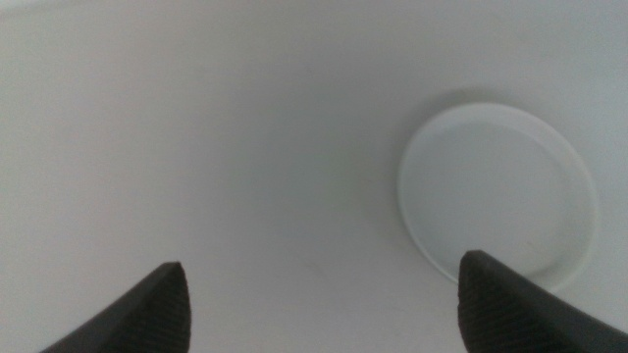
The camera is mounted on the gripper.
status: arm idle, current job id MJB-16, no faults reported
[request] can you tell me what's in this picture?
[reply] a pale round bowl sits on a plain grey surface, with two dark gripper fingers poking in at the bottom edge.
[request] Given 35 centimetres, is the bowl at <498, 191> nearer the camera than that? Reply YES or NO.
[reply] NO.
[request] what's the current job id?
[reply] MJB-16
[request] Please identify which of the spot at <56, 300> and the spot at <100, 327> is nearest the camera. Reply in plain English.
[reply] Going with the spot at <100, 327>.
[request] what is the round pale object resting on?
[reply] a plain grey surface
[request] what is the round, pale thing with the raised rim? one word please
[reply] bowl
[request] Which is farther from the spot the photo was taken from, the spot at <257, 329> or the spot at <66, 105>? Reply in plain English.
[reply] My answer is the spot at <66, 105>.
